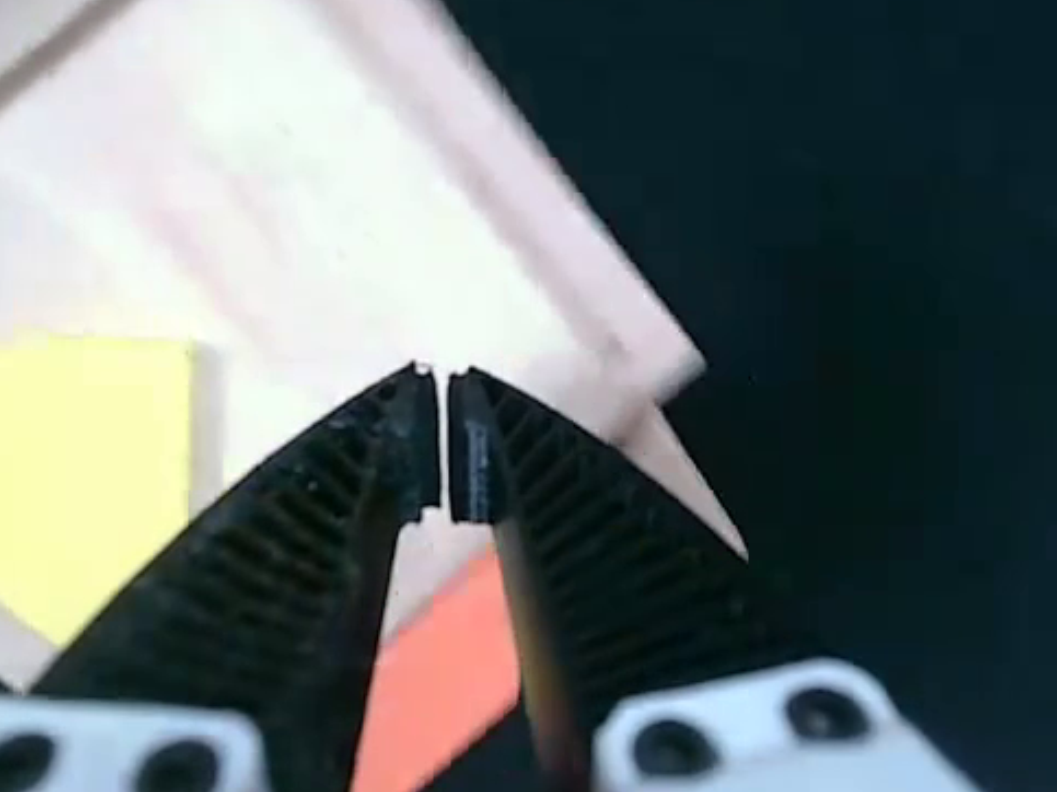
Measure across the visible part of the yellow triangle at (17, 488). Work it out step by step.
True size ≈ 4.5 cm
Opposite edges: (17, 342), (17, 618)
Size in the image = 618 - 342 = 276 px
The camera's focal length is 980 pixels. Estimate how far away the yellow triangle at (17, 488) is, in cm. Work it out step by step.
Distance = focal length * true size / size in the image = 980 * 4.5 / 276 = 16.0 cm
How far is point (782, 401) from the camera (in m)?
0.189
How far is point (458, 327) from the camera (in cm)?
17.0
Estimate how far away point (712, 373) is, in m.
0.185
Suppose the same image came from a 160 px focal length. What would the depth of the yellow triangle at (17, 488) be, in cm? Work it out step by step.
Distance = focal length * true size / size in the image = 160 * 4.5 / 276 = 2.6 cm
